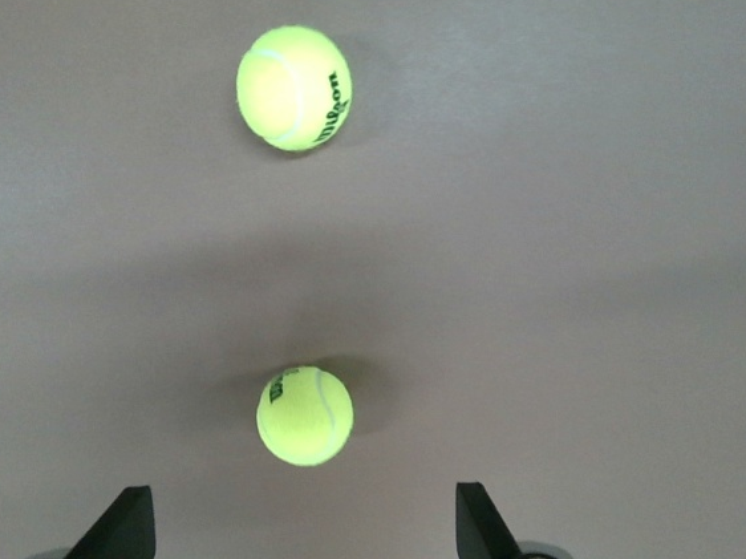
> Report the depth value at the ball at (292, 81).
roughly 27.7 centimeters
> the ball at (292, 81) how wide
roughly 6.5 centimeters
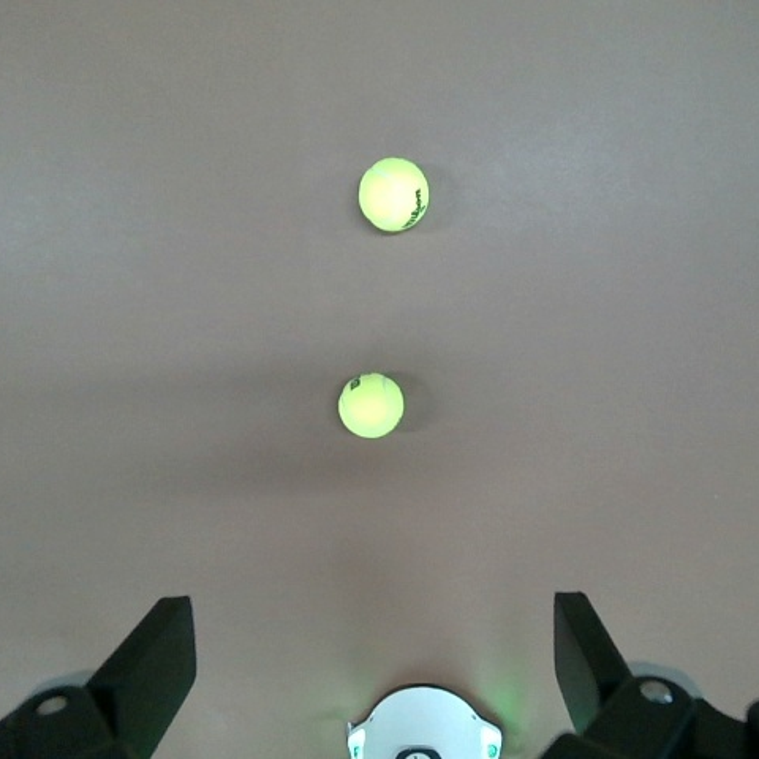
> Report the depth value at the yellow tennis ball at (396, 188).
roughly 56.9 centimeters
> the yellow tennis ball at (396, 188) how wide
roughly 6.7 centimeters
